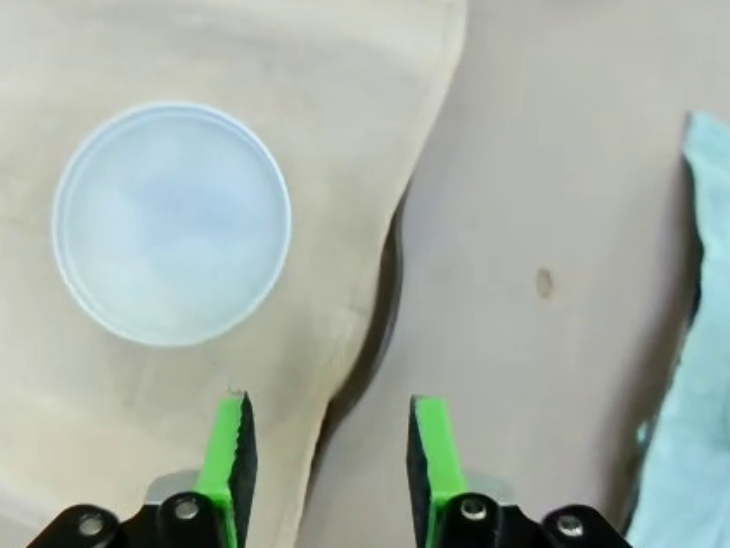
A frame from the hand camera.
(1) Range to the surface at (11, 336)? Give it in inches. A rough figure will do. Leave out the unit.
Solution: 13
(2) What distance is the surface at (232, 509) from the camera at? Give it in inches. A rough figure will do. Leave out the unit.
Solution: 4
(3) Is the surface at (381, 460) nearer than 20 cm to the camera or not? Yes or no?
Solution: no
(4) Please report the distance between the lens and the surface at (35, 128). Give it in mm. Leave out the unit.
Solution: 323
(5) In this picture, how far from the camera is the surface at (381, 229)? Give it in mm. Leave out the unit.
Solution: 323
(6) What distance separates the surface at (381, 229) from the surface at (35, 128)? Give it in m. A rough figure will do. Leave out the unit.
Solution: 0.21
